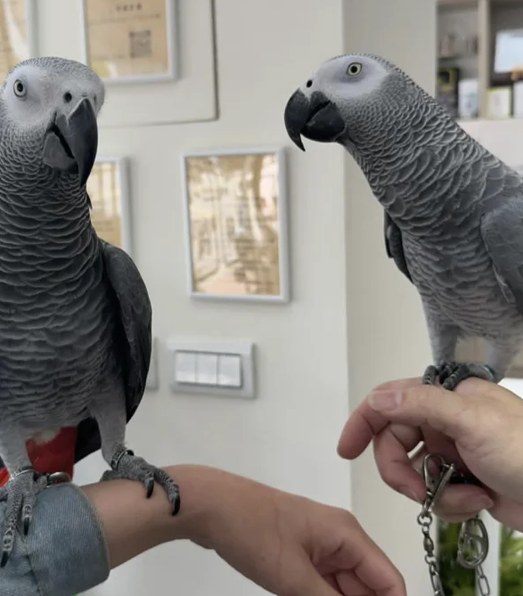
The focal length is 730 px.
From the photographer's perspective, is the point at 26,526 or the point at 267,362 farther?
the point at 267,362

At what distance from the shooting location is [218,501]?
28.4 inches

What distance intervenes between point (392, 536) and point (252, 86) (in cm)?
86

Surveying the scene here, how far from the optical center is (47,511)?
0.63 m

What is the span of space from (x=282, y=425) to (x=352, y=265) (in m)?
0.30

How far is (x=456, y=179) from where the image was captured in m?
0.63

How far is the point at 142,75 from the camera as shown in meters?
1.11

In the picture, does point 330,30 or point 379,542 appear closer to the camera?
point 330,30

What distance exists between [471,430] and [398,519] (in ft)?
2.94

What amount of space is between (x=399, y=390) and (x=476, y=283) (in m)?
0.11

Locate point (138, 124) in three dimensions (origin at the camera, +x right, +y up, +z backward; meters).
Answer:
(-0.20, 0.28, -1.17)

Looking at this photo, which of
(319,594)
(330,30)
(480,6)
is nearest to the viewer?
(319,594)

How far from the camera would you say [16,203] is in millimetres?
552

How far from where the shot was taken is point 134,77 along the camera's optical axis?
1.11m

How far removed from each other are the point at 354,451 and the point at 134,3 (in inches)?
29.5

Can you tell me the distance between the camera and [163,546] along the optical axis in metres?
1.36

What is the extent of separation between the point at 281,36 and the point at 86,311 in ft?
2.19

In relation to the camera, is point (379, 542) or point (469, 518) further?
point (379, 542)

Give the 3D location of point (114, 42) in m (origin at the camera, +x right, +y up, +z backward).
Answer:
(-0.22, 0.38, -1.09)

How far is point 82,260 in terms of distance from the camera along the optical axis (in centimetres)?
60

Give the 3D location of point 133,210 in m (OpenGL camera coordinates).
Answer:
(-0.22, 0.15, -1.23)

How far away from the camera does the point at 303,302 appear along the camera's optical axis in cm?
119

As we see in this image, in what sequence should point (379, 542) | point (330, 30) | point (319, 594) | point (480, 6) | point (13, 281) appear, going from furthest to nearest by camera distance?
1. point (480, 6)
2. point (379, 542)
3. point (330, 30)
4. point (319, 594)
5. point (13, 281)
